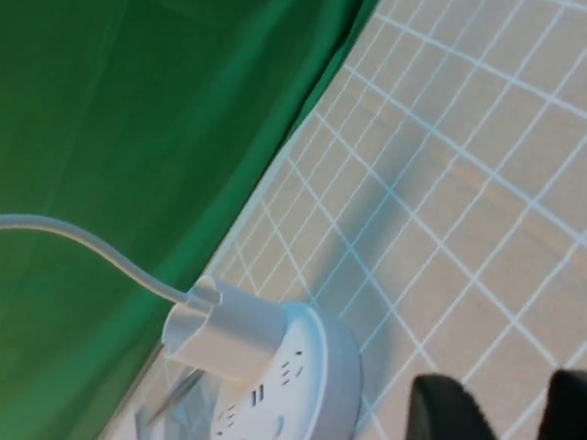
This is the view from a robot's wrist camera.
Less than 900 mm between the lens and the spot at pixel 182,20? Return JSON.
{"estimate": true}
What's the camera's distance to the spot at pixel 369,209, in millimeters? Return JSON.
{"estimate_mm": 486}
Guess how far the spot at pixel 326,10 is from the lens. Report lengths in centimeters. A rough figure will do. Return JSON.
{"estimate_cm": 62}
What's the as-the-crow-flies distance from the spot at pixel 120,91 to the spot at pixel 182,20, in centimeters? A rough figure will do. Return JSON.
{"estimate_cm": 8}
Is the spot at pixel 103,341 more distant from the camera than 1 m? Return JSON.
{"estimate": false}
